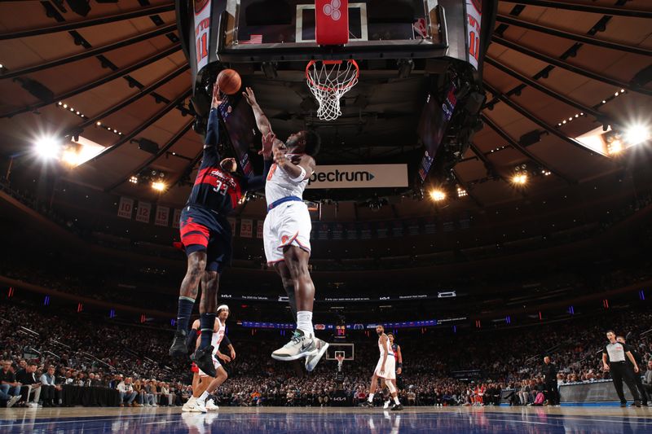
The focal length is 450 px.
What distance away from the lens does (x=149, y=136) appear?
1750cm

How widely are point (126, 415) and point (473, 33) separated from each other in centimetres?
834

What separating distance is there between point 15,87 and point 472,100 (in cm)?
1459

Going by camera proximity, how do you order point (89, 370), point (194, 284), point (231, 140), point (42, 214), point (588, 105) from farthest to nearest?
point (42, 214) > point (89, 370) > point (588, 105) > point (231, 140) > point (194, 284)

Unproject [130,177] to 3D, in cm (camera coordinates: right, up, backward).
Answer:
(-937, 192, -2142)

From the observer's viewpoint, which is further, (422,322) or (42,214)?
(422,322)

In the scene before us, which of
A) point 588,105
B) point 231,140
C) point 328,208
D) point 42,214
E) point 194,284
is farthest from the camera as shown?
point 328,208

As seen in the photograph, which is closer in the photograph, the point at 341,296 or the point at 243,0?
the point at 243,0

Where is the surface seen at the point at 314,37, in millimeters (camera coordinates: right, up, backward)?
(-185, 2808, -6988)

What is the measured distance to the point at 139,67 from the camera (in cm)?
1229

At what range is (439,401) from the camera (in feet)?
87.5

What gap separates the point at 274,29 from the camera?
722 cm

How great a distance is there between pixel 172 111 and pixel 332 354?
2367 cm

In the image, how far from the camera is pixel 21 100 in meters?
15.7

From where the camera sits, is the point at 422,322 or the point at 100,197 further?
the point at 422,322

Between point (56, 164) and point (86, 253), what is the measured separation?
8968 millimetres

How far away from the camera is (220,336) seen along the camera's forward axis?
891 cm

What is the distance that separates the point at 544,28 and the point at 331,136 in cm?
589

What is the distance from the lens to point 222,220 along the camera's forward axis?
5.47m

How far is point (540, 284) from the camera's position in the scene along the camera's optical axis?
3247cm

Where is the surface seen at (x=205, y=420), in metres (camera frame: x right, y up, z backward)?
(-1.32, -2.24, -4.90)

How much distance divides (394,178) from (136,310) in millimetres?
25367

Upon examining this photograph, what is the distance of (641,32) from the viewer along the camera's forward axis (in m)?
11.6
